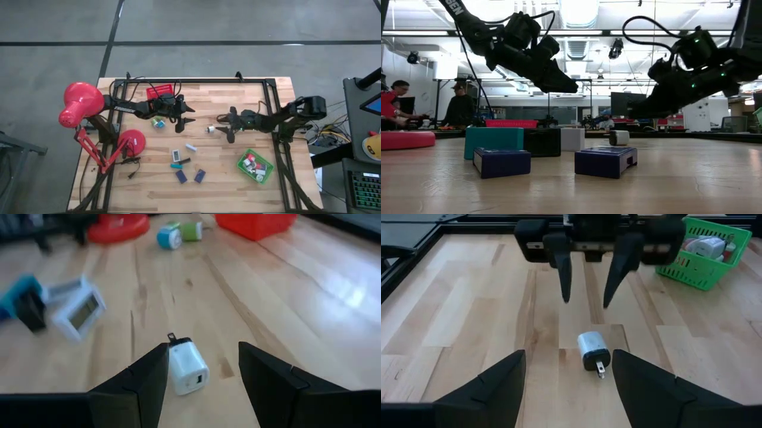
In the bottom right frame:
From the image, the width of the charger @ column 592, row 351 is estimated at 2.9 cm.
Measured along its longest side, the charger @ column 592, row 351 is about 4.8 cm.
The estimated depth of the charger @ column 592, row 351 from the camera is 22.8 cm.
